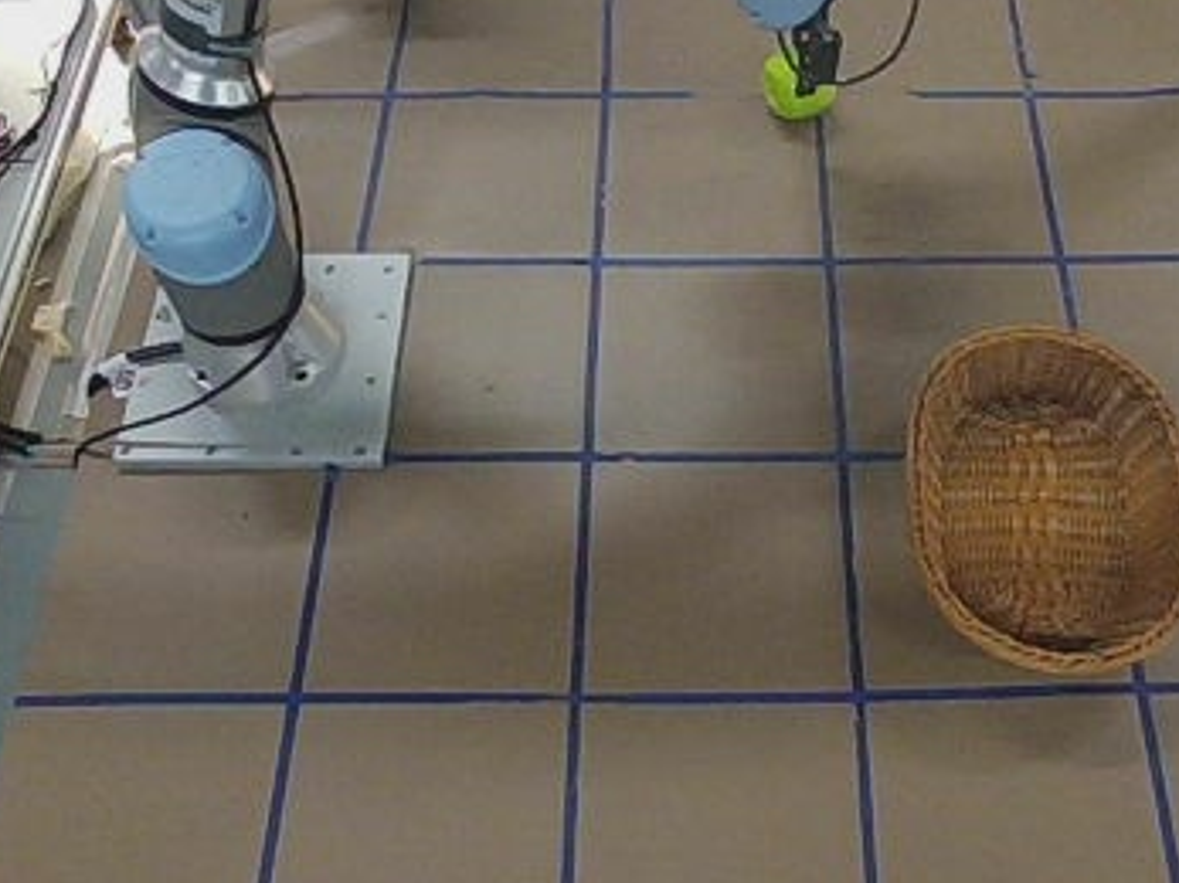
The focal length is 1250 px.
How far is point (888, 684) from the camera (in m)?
1.070
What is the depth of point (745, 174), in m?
1.362
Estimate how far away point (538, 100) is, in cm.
141.7
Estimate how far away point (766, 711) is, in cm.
105.8
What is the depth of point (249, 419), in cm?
118.6
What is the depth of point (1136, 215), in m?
1.330
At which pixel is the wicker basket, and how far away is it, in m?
(1054, 487), 1.141 m
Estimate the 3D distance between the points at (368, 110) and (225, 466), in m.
0.477
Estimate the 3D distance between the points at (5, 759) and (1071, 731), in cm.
88.6
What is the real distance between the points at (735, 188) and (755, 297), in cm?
14.8
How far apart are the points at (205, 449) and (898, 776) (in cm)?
70.2
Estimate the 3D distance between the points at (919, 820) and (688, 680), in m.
0.223
